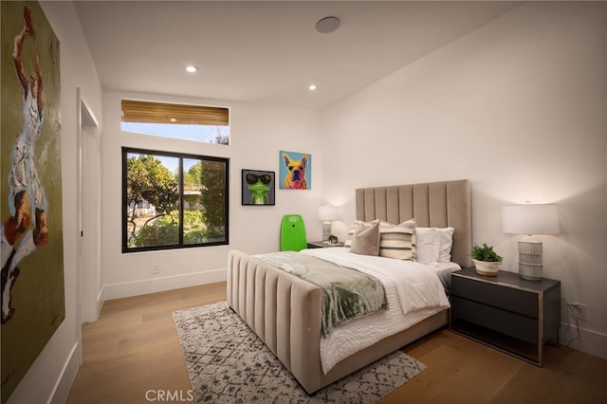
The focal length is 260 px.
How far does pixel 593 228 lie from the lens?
2.03 metres

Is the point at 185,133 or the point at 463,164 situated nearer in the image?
the point at 463,164

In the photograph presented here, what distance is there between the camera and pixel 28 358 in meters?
1.11

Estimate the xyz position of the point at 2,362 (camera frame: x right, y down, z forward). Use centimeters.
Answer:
(-105, 56, 91)

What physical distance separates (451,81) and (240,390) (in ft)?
11.7

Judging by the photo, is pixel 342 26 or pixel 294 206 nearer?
pixel 342 26

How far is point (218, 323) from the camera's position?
2.60 m

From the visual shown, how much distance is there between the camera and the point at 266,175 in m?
4.45

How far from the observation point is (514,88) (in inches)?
96.9

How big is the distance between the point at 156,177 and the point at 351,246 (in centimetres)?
290

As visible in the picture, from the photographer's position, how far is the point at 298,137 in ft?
15.7

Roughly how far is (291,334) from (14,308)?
133 cm

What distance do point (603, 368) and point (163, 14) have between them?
14.4ft

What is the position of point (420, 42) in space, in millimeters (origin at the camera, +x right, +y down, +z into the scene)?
(1279, -1745, 2828)

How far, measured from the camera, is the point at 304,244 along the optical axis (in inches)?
185

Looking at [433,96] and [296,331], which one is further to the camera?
[433,96]

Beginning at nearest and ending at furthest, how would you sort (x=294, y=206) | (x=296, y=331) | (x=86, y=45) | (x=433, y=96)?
(x=296, y=331) → (x=86, y=45) → (x=433, y=96) → (x=294, y=206)

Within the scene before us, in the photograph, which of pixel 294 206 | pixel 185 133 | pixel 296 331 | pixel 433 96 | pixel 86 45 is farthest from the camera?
pixel 294 206

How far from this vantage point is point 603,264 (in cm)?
199

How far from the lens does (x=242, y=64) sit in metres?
3.06

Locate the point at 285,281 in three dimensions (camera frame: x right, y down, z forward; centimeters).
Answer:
(-13, 55, 181)

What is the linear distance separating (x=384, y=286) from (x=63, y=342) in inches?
85.8

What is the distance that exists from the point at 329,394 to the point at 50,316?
1.63 metres
